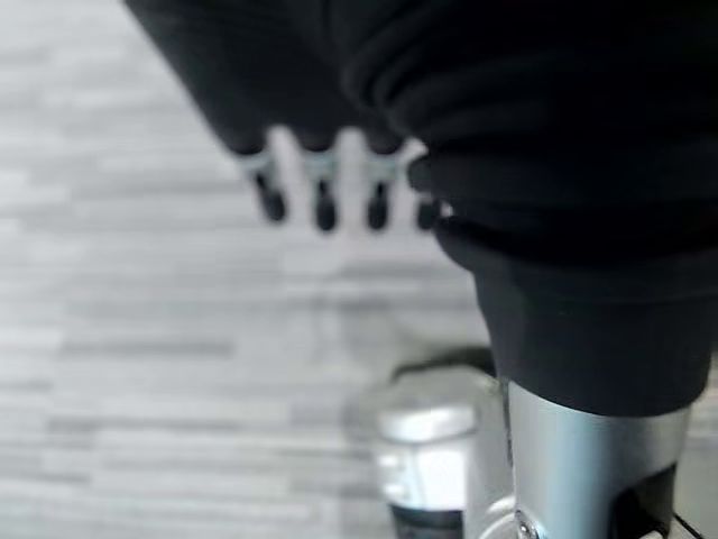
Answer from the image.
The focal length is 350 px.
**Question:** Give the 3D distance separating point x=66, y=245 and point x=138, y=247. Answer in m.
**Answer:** 0.164 m

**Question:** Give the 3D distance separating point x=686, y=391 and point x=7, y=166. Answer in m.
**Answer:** 1.191 m

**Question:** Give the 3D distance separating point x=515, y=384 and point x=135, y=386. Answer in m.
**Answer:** 0.725 m

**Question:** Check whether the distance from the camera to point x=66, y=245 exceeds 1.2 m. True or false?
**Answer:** false

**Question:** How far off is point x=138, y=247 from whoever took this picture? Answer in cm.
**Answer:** 71.3 cm

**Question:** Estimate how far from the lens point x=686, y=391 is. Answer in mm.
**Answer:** 109 mm

